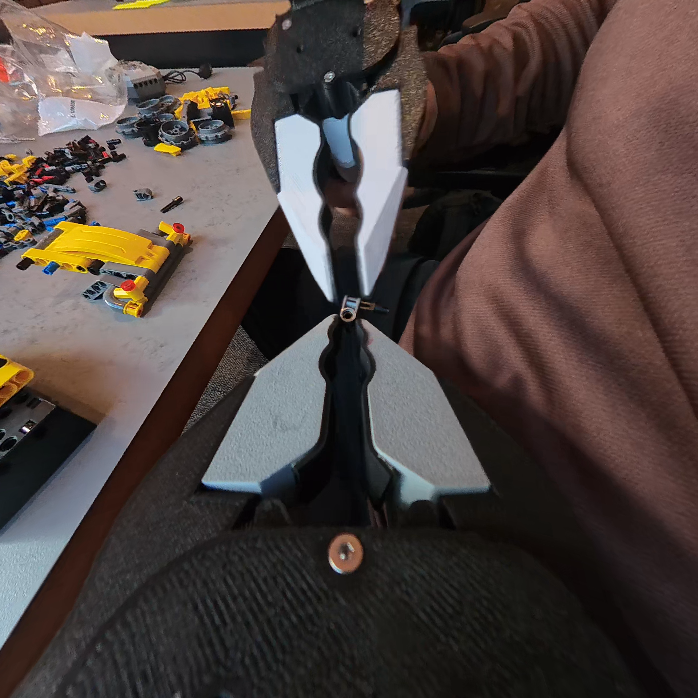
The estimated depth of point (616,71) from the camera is 11 centimeters.
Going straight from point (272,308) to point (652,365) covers 25 centimeters.
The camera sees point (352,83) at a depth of 15 centimeters.
